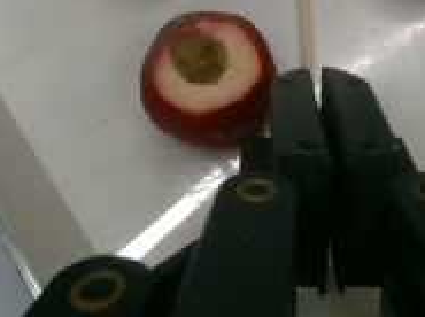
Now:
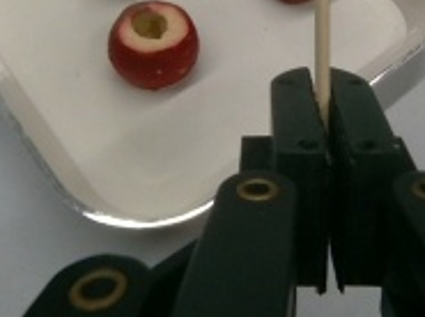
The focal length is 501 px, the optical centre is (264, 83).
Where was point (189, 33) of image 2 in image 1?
[262, 72]
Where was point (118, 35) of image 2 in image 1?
[154, 80]
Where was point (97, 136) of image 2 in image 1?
[133, 223]
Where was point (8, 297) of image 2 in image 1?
out of view
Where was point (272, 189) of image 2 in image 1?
on the gripper
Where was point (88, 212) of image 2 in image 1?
out of view
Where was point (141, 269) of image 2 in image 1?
on the gripper
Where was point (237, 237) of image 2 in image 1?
on the gripper
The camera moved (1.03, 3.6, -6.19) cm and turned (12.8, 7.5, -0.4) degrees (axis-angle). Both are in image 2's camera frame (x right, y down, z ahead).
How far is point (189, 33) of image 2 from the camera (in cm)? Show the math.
Same point in image 1: (262, 72)
Lens distortion: small
Corrected for the turn = (262, 72) rotated by (-12.8, -7.5, 0.4) degrees = (195, 186)
Shift in y = 186 - 33 = 153 px
Pixels from centre = 186 - 83 = 103 px
Depth = (focal length · move down - pixels from centre · move ahead) / shift = (501 · 3.6 - 103 · (-6.19)) / 153 = (1803.6 - (-637.57)) / 153 = 2441.17 / 153 = 16.0 cm
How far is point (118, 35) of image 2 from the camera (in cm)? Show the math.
Same point in image 1: (154, 80)
Lens distortion: small
Corrected for the turn = (154, 80) rotated by (-12.8, -7.5, 0.4) degrees = (79, 195)
Shift in y = 195 - 35 = 160 px
Pixels from centre = 195 - 83 = 112 px
Depth = (focal length · move down - pixels from centre · move ahead) / shift = (501 · 3.6 - 112 · (-6.19)) / 160 = (1803.6 - (-693.28)) / 160 = 2496.88 / 160 = 15.6 cm
